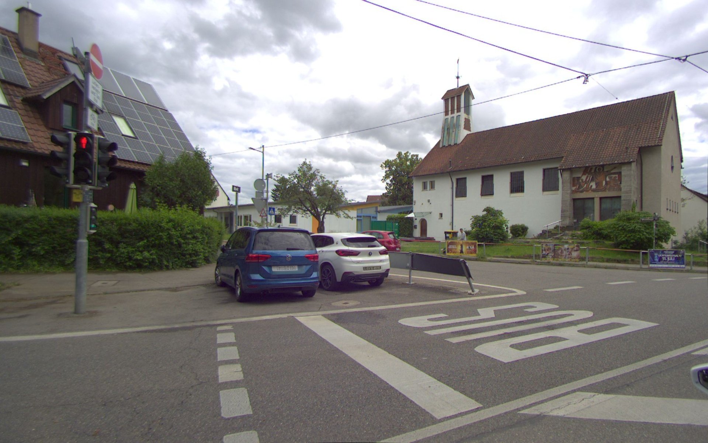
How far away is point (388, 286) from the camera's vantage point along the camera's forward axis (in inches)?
379

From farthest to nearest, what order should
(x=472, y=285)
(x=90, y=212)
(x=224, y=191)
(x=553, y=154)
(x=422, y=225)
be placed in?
(x=224, y=191)
(x=422, y=225)
(x=553, y=154)
(x=472, y=285)
(x=90, y=212)

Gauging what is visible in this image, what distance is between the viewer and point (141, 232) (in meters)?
12.0

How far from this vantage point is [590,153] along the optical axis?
31.5 m

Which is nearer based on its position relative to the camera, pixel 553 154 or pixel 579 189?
pixel 579 189

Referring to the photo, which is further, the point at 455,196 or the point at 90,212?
the point at 455,196

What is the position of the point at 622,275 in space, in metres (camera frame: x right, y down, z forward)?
(8.99, 1.69, 12.29)

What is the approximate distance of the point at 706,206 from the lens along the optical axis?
4934 cm

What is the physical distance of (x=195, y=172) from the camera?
14.9 metres

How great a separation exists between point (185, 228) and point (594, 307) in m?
12.5

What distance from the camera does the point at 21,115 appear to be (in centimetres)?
1288

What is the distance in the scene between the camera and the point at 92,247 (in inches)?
452

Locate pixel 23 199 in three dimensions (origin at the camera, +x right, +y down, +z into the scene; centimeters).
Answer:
(-1132, -80, 1231)

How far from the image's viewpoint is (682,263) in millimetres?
18915

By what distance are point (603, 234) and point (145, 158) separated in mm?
28171

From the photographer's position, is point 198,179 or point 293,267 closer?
point 293,267

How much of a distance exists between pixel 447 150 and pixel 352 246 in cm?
3995

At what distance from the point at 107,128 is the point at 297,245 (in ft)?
42.7

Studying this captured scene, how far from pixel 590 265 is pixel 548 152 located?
2072cm

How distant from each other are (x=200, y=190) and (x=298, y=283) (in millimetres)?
9771

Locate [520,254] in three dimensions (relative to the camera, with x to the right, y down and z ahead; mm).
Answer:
(9970, 1771, 22051)

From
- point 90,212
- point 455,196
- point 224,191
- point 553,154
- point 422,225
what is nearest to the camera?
point 90,212

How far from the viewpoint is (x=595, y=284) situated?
33.6 feet
